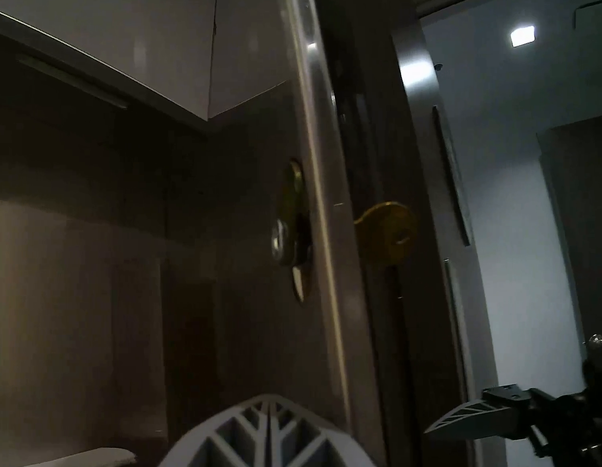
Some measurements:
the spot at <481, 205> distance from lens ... 2.836 m
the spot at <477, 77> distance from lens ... 2.516 m
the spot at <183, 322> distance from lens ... 0.391 m
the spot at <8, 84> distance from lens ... 0.340 m
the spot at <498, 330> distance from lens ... 2.644 m
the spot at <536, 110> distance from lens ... 2.703 m
